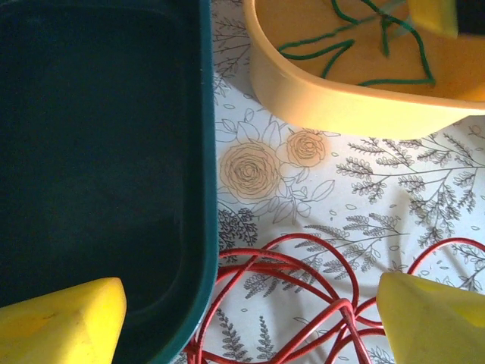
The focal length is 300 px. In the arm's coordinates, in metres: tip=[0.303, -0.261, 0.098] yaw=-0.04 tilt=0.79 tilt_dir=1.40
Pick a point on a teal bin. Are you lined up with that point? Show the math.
Teal bin: pixel (91, 152)
Where the gripper would land if lowered vertically: (232, 287)
Error right in the picture ~ -0.087 m
Error up in the picture ~ 0.080 m
Picture right, in the arm's axes = (cos(yaw), sin(yaw)) = (cos(-0.04), sin(-0.04)) = (0.999, -0.040)
Picture up, in the arm's axes = (-sin(yaw), cos(yaw)) = (0.040, 0.999)
Move = error right * picture right + error up * picture up = -0.087 * (0.999, -0.040) + 0.080 * (0.040, 0.999) = (-0.084, 0.083) m
Target = tip + move = (0.303, -0.261) + (-0.084, 0.083) = (0.219, -0.178) m
Distance to move = sqrt((-0.084)**2 + 0.083**2) = 0.118 m
Lined up (within 0.02 m)? 0.118 >= 0.02, so no
